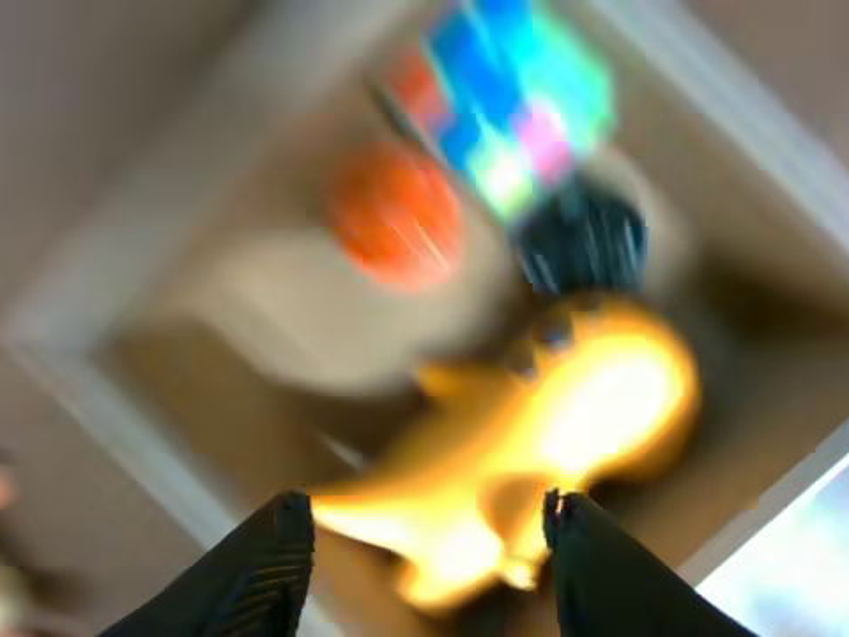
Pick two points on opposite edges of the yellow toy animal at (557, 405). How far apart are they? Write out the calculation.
Real span ~ 12.3 cm
Endpoints: (397, 551), (655, 317)
Apparent span = sqrt((655 - 397)**2 + (551 - 317)**2) = 348 px
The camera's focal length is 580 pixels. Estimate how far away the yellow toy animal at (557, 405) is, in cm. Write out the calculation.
Distance from the camera = focal length * real span / apparent span = 580 * 12.3 / 348 = 20.5 cm
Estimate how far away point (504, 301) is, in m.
0.251
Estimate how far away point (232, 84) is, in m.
0.252
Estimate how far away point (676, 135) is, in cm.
23.6
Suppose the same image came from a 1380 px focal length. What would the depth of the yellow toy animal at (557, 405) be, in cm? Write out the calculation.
Distance from the camera = focal length * real span / apparent span = 1380 * 12.3 / 348 = 48.8 cm
